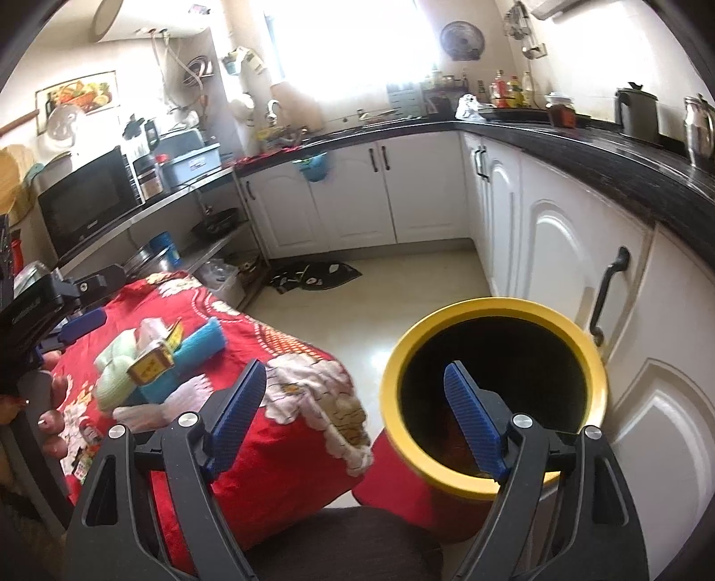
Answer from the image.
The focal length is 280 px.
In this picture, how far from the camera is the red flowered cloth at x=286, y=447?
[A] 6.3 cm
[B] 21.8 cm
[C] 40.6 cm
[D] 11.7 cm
B
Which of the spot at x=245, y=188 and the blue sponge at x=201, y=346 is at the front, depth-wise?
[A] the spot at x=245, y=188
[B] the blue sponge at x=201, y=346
B
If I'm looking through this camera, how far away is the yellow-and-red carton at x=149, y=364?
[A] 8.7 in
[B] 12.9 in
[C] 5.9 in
A
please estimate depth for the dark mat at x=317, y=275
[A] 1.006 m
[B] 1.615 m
B
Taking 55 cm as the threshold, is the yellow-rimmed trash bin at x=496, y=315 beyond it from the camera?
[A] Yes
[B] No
B
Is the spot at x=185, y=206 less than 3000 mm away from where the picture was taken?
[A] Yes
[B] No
A
